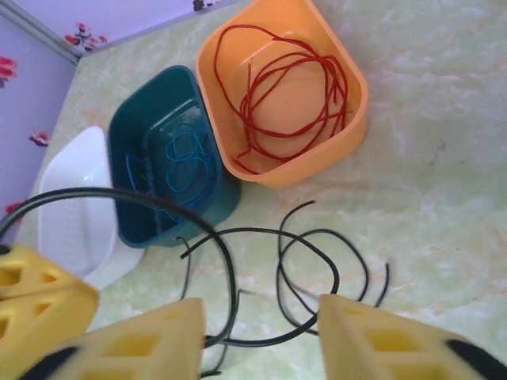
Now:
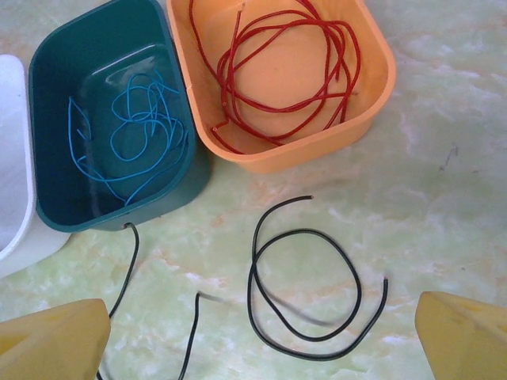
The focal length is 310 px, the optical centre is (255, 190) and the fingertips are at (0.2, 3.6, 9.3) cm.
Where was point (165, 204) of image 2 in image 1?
[207, 220]
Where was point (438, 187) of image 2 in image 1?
[429, 180]
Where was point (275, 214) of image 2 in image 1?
[293, 220]
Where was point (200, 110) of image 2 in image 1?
[224, 144]
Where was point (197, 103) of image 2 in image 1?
[222, 139]
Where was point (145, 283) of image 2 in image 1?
[199, 286]
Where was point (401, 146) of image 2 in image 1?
[394, 150]
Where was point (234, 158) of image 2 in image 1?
[250, 178]
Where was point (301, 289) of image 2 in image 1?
[319, 279]
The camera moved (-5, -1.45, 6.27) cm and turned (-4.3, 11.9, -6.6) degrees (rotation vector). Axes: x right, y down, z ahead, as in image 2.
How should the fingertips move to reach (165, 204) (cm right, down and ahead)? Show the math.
In image 1: (207, 220)
Lens distortion: small
Without the rotation = (207, 220) rotated by (4.3, -11.9, 6.6) degrees = (136, 188)
Shift in x = 136 - 165 = -29 px
Pixels from centre = 136 - 255 = -119 px
Depth = (focal length * move right - pixels from centre * move ahead) / shift = (310 * (-5) - (-119) * 6.27) / (-29) = (-1550 - (-746.13)) / (-29) = -803.87 / (-29) = 27.7 cm
Right of the camera = (x - centre x) * depth / focal length = (165 - 255) * 27.7 / 310 = -8.0 cm
Down from the camera = (y - centre y) * depth / focal length = (204 - 190) * 27.7 / 310 = 1.3 cm
Offset = (right, down, depth) - fingertips = (-8.0, 1.3, 27.7) - (0.2, 3.6, 9.3) = (-8.2, -2.3, 18.4) cm
Would closing now pinch that exact spot? no
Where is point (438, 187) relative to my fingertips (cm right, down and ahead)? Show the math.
In image 1: (429, 180)
Lens distortion: small
Without the rotation = (429, 180) rotated by (4.3, -11.9, 6.6) degrees = (354, 173)
Shift in x = 354 - 438 = -84 px
Pixels from centre = 354 - 255 = 99 px
Depth = (focal length * move right - pixels from centre * move ahead) / shift = (310 * (-5) - 99 * 6.27) / (-84) = (-1550 - 620.73) / (-84) = -2170.73 / (-84) = 25.8 cm
Right of the camera ≈ 15.4 cm
Down from the camera ≈ -0.3 cm
Offset = (right, down, depth) - fingertips = (15.4, -0.3, 25.8) - (0.2, 3.6, 9.3) = (15.2, -3.9, 16.5) cm
Would closing now pinch that exact spot? no
